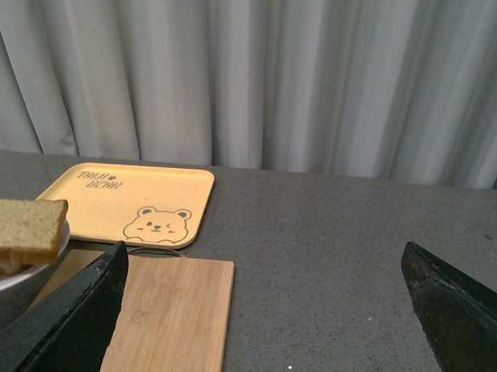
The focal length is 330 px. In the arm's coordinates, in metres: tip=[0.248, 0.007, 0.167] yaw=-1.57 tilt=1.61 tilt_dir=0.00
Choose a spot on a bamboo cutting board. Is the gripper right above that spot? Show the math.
Bamboo cutting board: at (173, 318)
Where the gripper would land: below the picture
Gap right in the picture ~ -0.080 m
Gap up in the picture ~ 0.180 m
Picture right, in the arm's axes = (cos(yaw), sin(yaw)) = (cos(-1.57), sin(-1.57)) = (0.001, -1.000)
Picture up, in the arm's axes = (-sin(yaw), cos(yaw)) = (1.000, 0.001)
Move = gap right * picture right + gap up * picture up = -0.080 * (0.001, -1.000) + 0.180 * (1.000, 0.001) = (0.180, 0.080) m
Goal = tip + move = (0.248, 0.007) + (0.180, 0.080) = (0.428, 0.087) m
Length of the move = sqrt(0.180**2 + 0.080**2) = 0.197 m
Lined up (within 0.02 m)? 0.197 >= 0.02, so no
